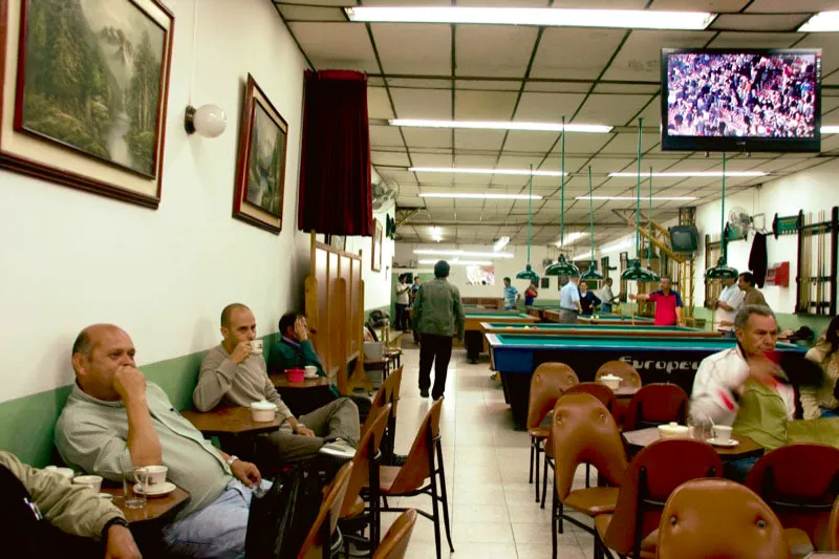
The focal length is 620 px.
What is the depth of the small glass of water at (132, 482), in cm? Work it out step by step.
Edge pixels: (135, 468), (137, 508)
Actual size ≈ 13.0 cm
Apparent size = √((137 − 135)² + (508 − 468)²) = 40 px
Distance from the camera = focal length × actual size ÷ apparent size = 620 × 13.0 ÷ 40 = 201.5 cm
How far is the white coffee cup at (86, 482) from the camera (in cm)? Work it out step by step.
Edge pixels: (72, 478), (100, 489)
Actual size ≈ 9.4 cm
Apparent size = √((100 − 72)² + (489 − 478)²) = 30 px
Distance from the camera = focal length × actual size ÷ apparent size = 620 × 9.4 ÷ 30 = 194.3 cm
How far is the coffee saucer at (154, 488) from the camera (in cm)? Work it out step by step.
Edge pixels: (133, 492), (176, 488)
Actual size ≈ 14.2 cm
Apparent size = √((176 − 133)² + (492 − 488)²) = 43 px
Distance from the camera = focal length × actual size ÷ apparent size = 620 × 14.2 ÷ 43 = 204.7 cm
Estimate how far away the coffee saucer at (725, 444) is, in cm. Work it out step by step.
Edge pixels: (707, 442), (739, 442)
Actual size ≈ 15.3 cm
Apparent size = 739 − 707 = 32 px
Distance from the camera = focal length × actual size ÷ apparent size = 620 × 15.3 ÷ 32 = 296.4 cm
